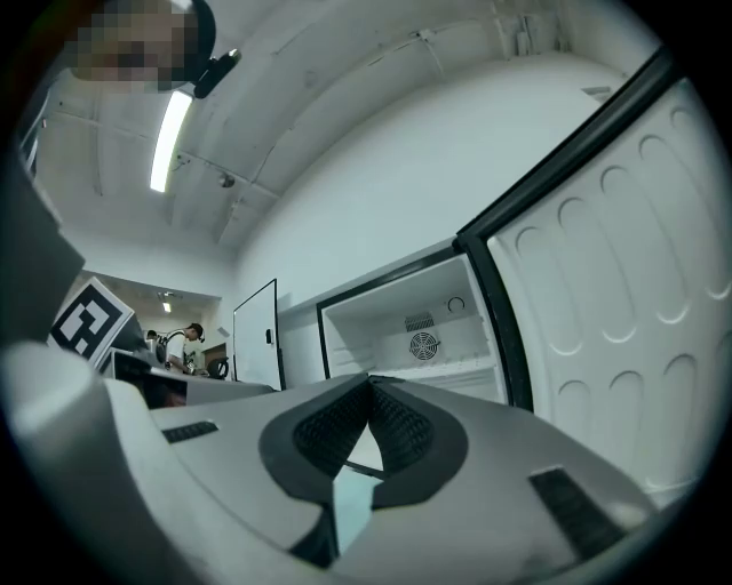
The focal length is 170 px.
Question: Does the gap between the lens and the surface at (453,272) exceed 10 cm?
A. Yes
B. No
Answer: A

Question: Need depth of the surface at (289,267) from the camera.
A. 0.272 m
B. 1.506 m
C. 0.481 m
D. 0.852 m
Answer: B

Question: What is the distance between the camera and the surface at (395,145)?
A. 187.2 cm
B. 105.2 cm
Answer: B

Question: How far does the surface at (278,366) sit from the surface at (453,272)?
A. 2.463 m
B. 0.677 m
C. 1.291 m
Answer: C

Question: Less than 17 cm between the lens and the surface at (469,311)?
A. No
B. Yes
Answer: A

